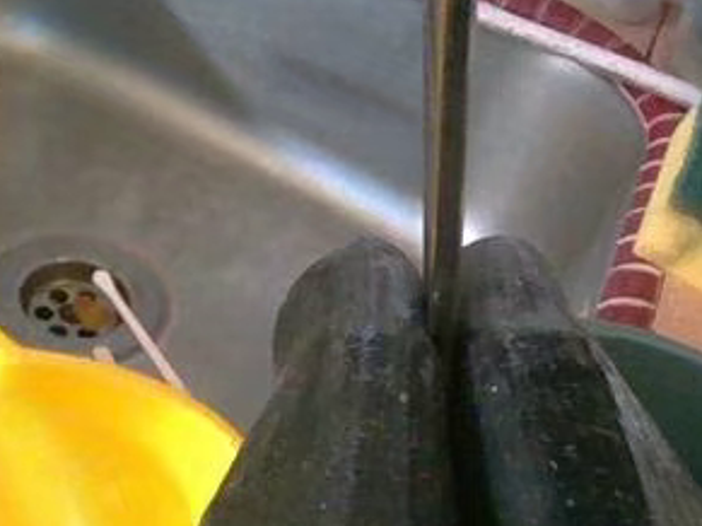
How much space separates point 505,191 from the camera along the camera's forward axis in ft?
1.586

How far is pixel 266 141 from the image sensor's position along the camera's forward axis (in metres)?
0.546

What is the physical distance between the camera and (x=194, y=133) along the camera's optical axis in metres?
0.549

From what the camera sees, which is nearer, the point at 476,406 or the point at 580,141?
the point at 476,406

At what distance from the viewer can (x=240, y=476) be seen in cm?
6.7

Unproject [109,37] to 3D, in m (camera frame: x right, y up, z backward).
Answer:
(-0.137, 0.128, -0.546)

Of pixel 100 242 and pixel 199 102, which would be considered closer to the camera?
pixel 100 242

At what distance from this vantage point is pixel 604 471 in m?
0.062

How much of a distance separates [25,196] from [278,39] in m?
0.155

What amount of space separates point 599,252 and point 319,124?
0.206 meters

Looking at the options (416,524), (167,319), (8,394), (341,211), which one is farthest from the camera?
(341,211)

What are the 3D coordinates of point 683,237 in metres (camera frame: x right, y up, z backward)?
(0.112, 0.009, -0.327)

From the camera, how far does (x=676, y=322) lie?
315 mm

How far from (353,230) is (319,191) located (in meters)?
0.029

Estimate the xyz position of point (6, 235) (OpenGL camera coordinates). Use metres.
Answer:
(-0.170, 0.014, -0.478)

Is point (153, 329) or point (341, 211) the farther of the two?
point (341, 211)

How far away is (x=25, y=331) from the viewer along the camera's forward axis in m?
0.441

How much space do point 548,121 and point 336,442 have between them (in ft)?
1.345

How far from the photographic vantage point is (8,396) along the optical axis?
5.36 inches

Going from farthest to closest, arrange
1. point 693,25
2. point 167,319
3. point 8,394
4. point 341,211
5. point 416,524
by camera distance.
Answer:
point 341,211
point 167,319
point 693,25
point 8,394
point 416,524

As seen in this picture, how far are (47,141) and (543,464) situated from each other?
1.655 feet

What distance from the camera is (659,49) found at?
44.9cm
